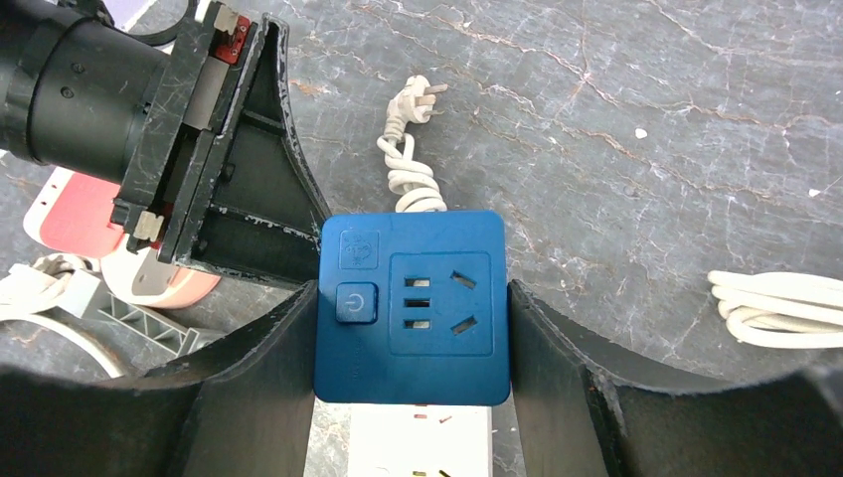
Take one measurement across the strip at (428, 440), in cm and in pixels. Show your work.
Actual size ≈ 8.0 cm
Opposite edges: (349, 440), (492, 440)
Size in the image = 492 - 349 = 143 px
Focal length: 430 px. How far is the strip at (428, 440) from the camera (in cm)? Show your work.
Depth = focal length × actual size / size in the image = 430 × 8.0 / 143 = 24.1 cm
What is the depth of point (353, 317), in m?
0.129
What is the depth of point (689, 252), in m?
0.252
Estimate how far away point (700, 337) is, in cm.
23.9
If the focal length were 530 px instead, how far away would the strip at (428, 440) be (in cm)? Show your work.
Depth = focal length × actual size / size in the image = 530 × 8.0 / 143 = 29.7 cm
